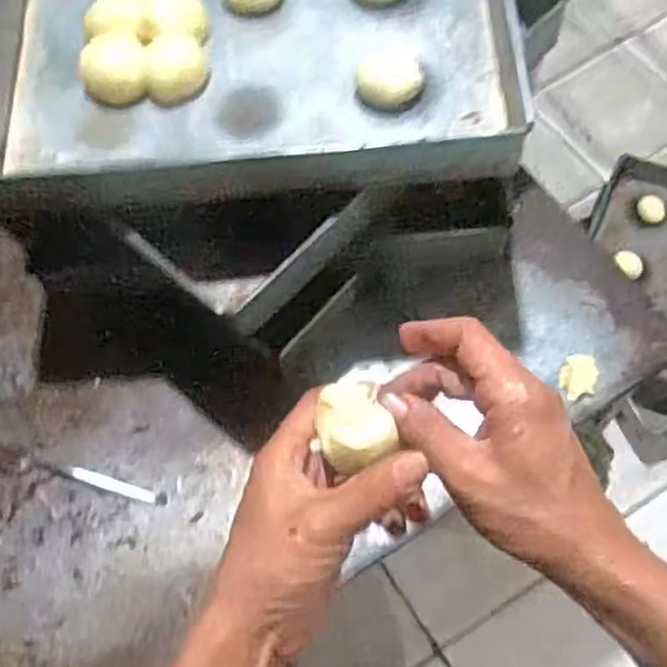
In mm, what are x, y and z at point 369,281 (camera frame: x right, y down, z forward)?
(33, -48, 706)

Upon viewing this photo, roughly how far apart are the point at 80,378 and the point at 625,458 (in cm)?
103.7

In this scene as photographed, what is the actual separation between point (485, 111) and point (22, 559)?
0.58 meters

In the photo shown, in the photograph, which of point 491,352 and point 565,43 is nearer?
point 491,352

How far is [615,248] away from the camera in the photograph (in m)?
1.51

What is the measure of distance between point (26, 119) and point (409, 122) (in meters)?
0.34

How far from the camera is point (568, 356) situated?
2.427ft

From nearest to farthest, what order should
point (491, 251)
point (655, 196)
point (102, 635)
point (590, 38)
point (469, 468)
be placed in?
point (469, 468) < point (102, 635) < point (491, 251) < point (655, 196) < point (590, 38)

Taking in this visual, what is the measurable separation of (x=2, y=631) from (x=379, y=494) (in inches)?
18.92

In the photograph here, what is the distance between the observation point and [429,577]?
129.7 cm

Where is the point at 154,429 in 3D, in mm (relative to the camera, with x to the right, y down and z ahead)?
(-177, 95, 739)

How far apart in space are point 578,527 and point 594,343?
43.2 cm

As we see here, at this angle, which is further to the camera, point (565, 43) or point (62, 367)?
point (565, 43)

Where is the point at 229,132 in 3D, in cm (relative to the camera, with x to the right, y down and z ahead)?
(-9.2, -17.6, 67.8)

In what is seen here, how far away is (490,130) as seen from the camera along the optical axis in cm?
64.9

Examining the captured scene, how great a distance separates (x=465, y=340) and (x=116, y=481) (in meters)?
0.46

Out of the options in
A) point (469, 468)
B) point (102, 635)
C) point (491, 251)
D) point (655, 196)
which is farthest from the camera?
point (655, 196)

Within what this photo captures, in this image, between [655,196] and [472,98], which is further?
[655,196]

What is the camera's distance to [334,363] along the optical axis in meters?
0.72

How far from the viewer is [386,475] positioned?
35.9 cm

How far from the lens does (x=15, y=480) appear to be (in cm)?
71.8

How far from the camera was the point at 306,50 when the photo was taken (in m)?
0.70

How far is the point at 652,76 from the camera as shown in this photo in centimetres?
179.7
